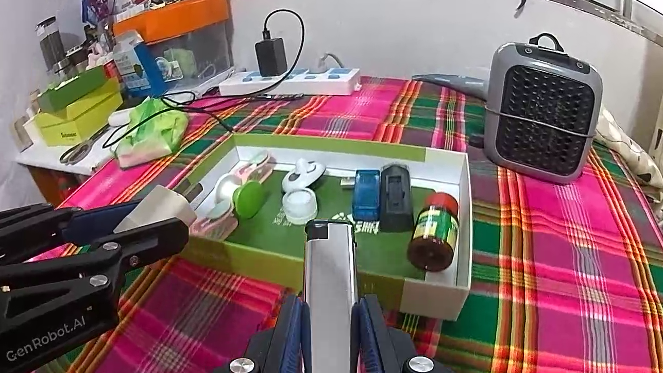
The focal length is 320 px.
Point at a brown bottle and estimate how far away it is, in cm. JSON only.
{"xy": [432, 235], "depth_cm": 19.3}
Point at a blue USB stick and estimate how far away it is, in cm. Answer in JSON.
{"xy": [366, 195], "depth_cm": 25.3}
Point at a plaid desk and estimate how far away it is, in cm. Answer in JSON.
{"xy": [575, 281], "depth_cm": 18.4}
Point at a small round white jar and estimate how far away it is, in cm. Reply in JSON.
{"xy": [300, 204], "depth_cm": 24.8}
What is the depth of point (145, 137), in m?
0.36
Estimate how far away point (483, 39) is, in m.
0.50
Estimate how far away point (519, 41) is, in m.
0.47
